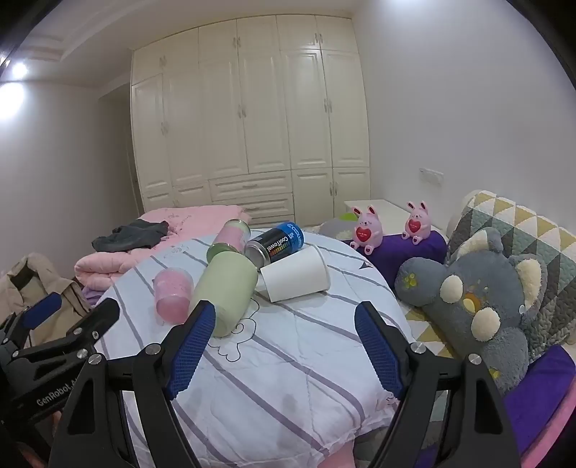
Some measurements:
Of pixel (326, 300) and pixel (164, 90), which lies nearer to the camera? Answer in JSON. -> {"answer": "pixel (326, 300)"}
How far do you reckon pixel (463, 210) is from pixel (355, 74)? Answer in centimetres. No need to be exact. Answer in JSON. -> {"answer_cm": 178}
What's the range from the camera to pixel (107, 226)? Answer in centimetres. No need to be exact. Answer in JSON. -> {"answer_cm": 242}
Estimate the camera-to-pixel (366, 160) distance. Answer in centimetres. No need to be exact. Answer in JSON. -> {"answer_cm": 197}
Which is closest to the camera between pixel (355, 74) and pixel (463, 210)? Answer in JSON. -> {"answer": "pixel (463, 210)"}
